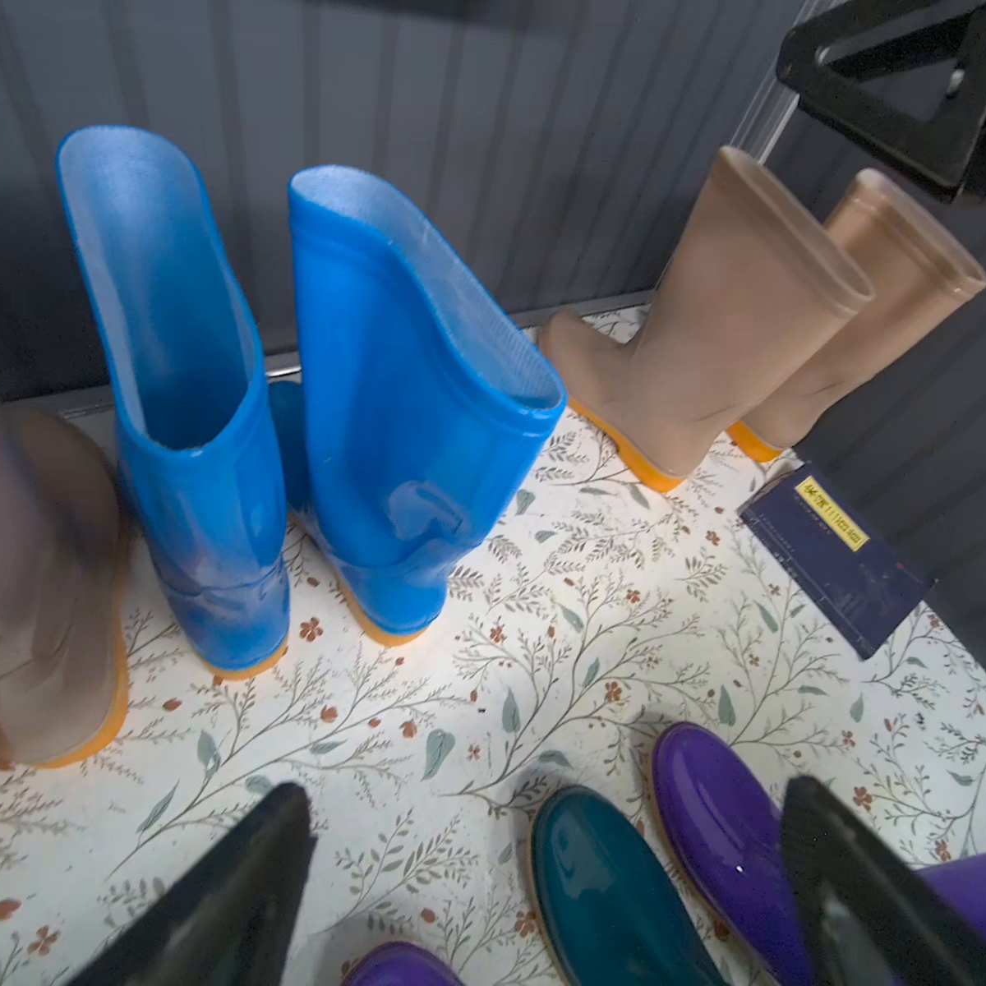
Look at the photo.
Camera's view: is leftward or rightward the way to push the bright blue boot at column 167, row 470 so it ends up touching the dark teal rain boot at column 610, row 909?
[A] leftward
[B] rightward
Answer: B
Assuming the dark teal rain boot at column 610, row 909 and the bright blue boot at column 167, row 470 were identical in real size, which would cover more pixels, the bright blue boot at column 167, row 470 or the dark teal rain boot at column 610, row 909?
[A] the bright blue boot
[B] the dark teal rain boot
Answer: A
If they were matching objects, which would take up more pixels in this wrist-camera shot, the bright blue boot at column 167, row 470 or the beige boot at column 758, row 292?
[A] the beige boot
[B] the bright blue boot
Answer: B
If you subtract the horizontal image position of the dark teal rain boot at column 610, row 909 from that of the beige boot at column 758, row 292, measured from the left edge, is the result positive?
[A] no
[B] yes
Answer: B
